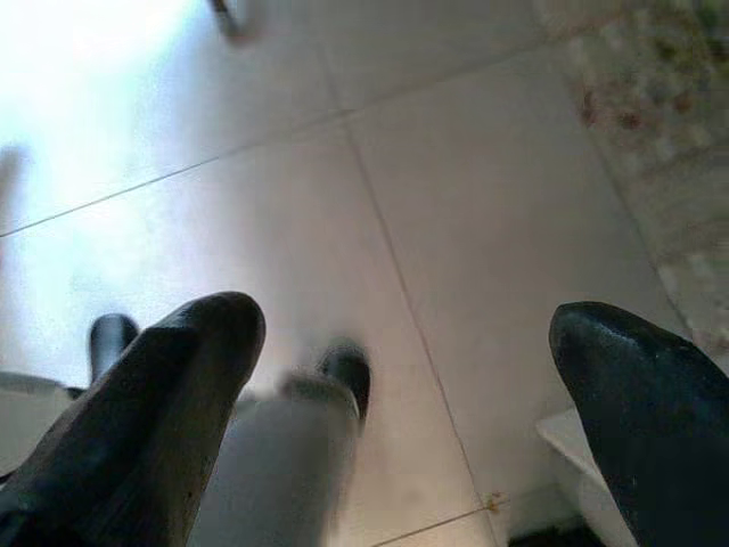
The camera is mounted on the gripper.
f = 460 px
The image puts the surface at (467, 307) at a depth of 62.5 cm.
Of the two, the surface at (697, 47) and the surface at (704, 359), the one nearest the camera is the surface at (704, 359).
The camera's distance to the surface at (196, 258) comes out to 64.0 cm.
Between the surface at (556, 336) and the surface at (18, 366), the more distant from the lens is the surface at (18, 366).
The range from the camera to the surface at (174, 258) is 64.1 cm.
